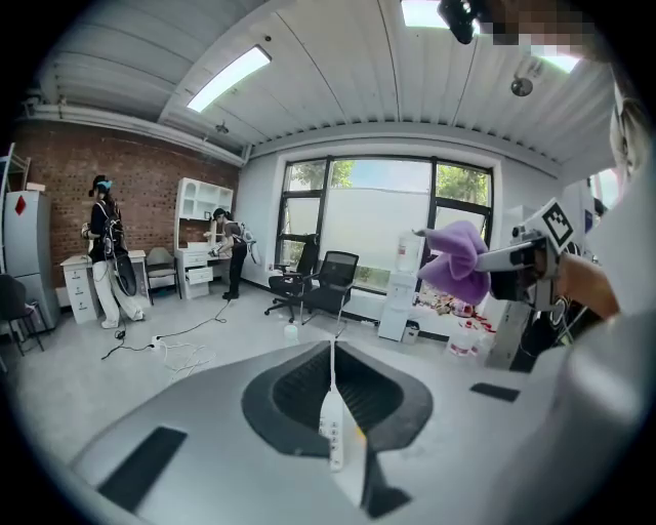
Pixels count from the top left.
- Of the cloth at (453, 261) and point (280, 253), which one is farther from the camera? Reply in plain English.
- Point (280, 253), by depth.
- Is point (272, 269) more than 5 metres from where the picture was taken? (yes/no)
- no
- Depth reading at point (347, 293)? Reply in plain English.
- The depth is 1.93 metres.
- Looking at this photo, what's the depth of point (224, 135)? Reply in plain English.
- Around 2.10 metres.
- What is the depth value of point (213, 274)? Reply in plain English.
- Somewhere near 2.80 metres.
